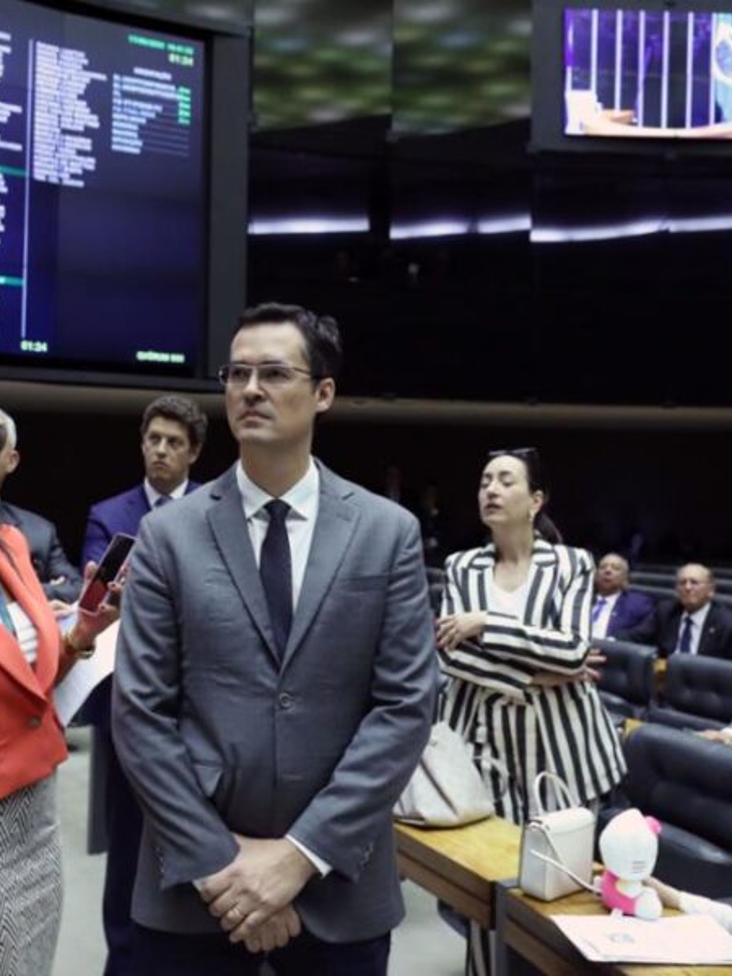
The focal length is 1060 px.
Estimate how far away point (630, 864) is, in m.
1.884
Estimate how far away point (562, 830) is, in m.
1.975
